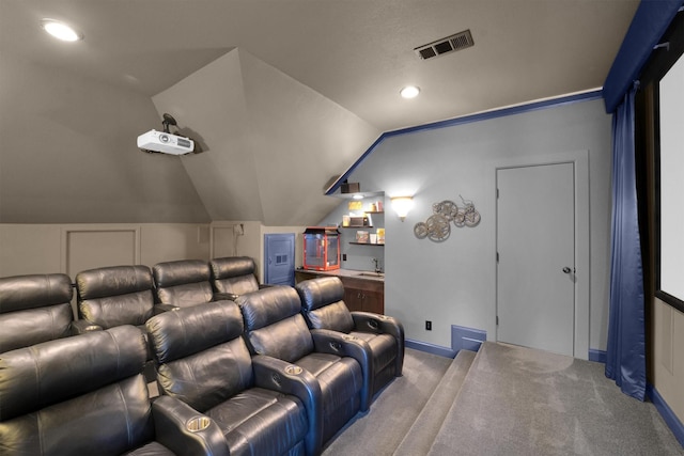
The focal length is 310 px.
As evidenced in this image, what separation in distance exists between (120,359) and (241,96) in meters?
2.10

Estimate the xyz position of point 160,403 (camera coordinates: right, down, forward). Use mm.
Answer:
(-959, 928, 1621)

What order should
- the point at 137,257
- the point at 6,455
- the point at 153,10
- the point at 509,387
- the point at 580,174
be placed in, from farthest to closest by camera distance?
the point at 137,257 > the point at 580,174 > the point at 509,387 > the point at 153,10 > the point at 6,455

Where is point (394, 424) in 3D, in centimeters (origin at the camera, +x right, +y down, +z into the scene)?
(42, 156, 242)

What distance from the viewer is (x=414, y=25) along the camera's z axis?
1926 mm

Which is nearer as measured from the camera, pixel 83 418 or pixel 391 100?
pixel 83 418

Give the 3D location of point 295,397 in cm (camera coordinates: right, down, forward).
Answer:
(-29, 108, 194)

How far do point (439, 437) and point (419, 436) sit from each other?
11.5 inches

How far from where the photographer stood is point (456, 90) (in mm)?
2854

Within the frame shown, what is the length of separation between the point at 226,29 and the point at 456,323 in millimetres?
3531

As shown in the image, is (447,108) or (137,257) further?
(137,257)

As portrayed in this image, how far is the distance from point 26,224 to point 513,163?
5.34m

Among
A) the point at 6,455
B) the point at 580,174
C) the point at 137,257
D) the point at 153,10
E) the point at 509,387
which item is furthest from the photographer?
the point at 137,257

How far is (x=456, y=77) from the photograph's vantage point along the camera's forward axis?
2.61 m

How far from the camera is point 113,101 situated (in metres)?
2.87

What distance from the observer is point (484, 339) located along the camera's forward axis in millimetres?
3367

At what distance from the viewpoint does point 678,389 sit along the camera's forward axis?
1.85 meters

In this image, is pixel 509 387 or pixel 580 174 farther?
pixel 580 174

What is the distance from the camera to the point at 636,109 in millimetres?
2338

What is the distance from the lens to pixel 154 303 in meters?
3.49

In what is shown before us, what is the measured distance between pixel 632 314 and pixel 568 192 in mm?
1212

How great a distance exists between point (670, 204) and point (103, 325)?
455 cm

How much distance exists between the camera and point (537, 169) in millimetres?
3109
